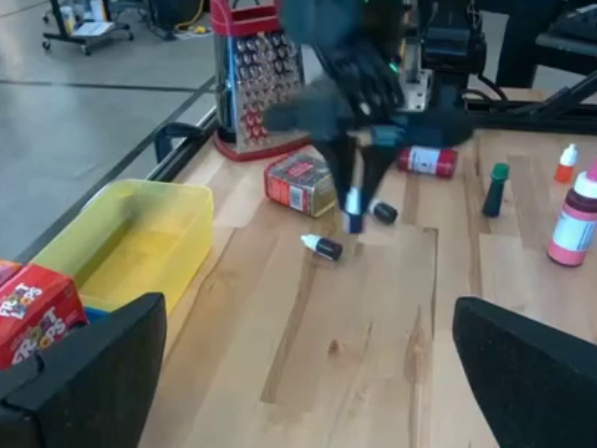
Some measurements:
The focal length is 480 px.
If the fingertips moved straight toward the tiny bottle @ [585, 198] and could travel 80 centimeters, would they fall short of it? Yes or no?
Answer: no
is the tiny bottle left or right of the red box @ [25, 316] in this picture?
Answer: right
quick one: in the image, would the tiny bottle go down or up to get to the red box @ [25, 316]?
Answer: down
